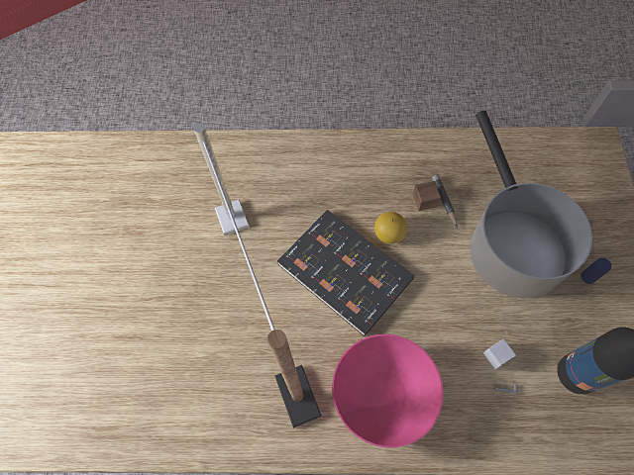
What's the range from the camera to the block at pixel [499, 353]? Answer: 38.7 in
The cylinder at pixel [595, 270] and the bowl at pixel [387, 391]: distance? Answer: 18.1 in
In this image, which is closer: the bowl at pixel [387, 391] or the spot at pixel [599, 368]? Answer: the spot at pixel [599, 368]
Compared with the cylinder at pixel [595, 270], is the spot at pixel [440, 164] closer to the camera? (Y/N) Answer: N
Distance between the cube at pixel [426, 196] and the block at pixel [499, 353] please Answer: 13.6 in
Which is the more faraway one, the spot at pixel [585, 76] or the spot at pixel [304, 254]? Answer: the spot at pixel [585, 76]
What distance is the spot at pixel [221, 313] from the camera at? Answer: 41.9 in
Report the depth value at the cube at pixel [426, 196]. Answer: 44.0 in
